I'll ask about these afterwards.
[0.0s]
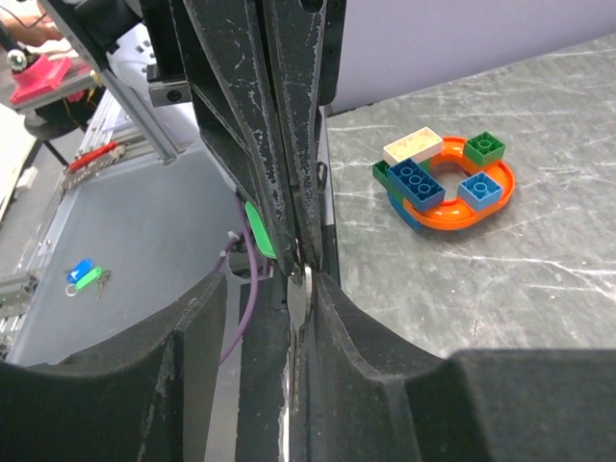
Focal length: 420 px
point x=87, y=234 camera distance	70.5 centimeters.
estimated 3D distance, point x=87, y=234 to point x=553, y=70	77.3 centimeters.
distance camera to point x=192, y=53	14.4 centimeters.
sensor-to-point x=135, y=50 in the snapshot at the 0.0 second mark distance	42.8 centimeters.
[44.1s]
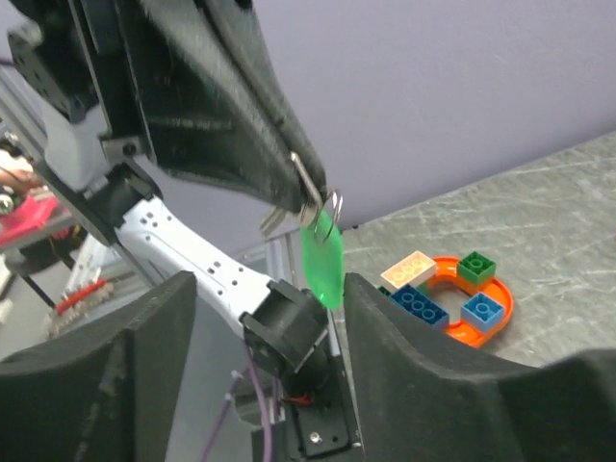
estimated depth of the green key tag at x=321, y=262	15.0 centimeters.
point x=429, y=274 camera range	52.9 centimeters.
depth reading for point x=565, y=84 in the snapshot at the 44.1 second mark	66.2 centimeters.
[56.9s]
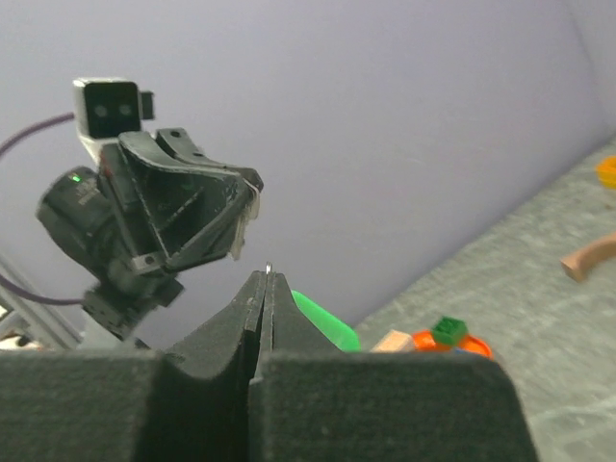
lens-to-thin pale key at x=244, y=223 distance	25.1 centimeters.
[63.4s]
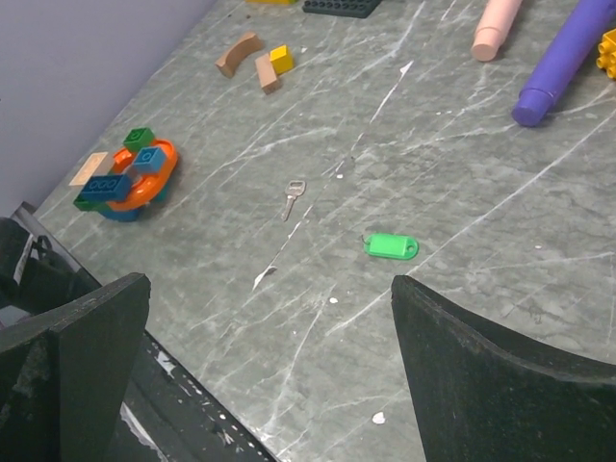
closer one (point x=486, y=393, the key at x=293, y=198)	Point x=486, y=393.
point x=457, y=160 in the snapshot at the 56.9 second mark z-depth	76.3 centimeters.
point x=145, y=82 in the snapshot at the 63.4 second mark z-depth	81.4 centimeters.
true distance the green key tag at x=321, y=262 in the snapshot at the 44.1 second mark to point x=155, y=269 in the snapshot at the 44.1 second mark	64.8 centimeters.
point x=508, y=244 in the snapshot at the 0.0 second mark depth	46.2 centimeters.
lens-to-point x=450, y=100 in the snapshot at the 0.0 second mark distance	62.9 centimeters.
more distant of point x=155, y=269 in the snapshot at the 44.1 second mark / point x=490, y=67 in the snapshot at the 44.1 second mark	Point x=155, y=269 in the snapshot at the 44.1 second mark.
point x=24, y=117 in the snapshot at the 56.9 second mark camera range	60.3 centimeters.
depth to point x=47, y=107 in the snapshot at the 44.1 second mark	32.3 centimeters.
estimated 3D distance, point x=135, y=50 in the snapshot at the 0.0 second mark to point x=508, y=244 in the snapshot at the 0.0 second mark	44.9 centimeters.
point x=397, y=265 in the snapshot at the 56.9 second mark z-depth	78.2 centimeters.
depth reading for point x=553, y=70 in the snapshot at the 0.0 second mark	60.0 centimeters.
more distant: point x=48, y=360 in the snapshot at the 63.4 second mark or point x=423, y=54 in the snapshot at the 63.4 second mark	Point x=423, y=54 in the snapshot at the 63.4 second mark.
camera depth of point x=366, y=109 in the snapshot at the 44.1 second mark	64.0 centimeters.
